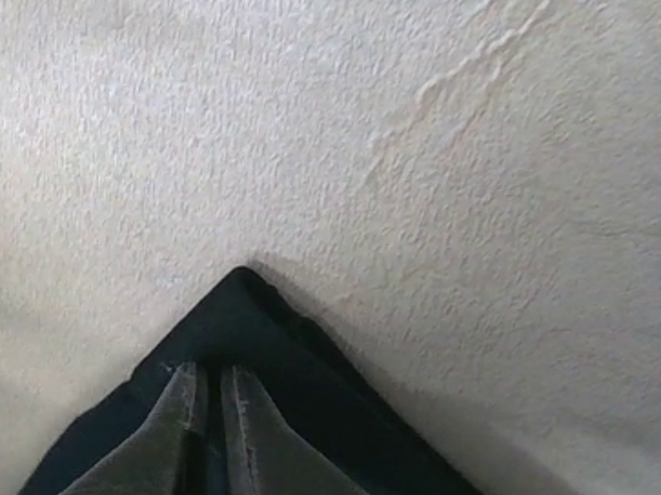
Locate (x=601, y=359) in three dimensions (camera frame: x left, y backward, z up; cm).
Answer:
(-4.1, -12.7, -1.7)

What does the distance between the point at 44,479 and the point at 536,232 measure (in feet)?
0.450

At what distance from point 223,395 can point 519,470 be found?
0.178ft

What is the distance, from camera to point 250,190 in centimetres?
13.2

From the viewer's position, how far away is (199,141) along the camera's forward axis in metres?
0.130

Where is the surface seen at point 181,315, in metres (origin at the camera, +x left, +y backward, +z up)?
(0.029, -0.151, -0.013)

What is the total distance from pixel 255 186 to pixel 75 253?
44mm

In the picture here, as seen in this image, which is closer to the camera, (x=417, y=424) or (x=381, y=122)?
(x=381, y=122)

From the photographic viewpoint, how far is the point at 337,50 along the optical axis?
11.6 cm

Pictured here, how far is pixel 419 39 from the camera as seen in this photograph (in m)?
0.112

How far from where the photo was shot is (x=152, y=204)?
0.459 ft

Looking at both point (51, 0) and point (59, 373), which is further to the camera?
point (59, 373)

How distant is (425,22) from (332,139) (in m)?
0.022

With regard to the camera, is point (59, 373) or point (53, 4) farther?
point (59, 373)

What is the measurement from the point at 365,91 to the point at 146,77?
0.119 feet

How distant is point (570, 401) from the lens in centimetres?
13.3

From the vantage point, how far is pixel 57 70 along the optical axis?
132 millimetres

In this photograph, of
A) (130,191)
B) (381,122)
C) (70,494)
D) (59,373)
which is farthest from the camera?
(59,373)

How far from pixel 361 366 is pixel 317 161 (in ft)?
0.130

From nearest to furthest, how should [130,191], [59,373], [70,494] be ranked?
1. [70,494]
2. [130,191]
3. [59,373]

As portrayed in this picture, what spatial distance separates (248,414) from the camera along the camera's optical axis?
4.41 inches

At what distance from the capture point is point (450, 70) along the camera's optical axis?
0.112 metres

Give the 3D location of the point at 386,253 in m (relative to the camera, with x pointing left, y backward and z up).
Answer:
(-0.009, -0.130, -0.001)
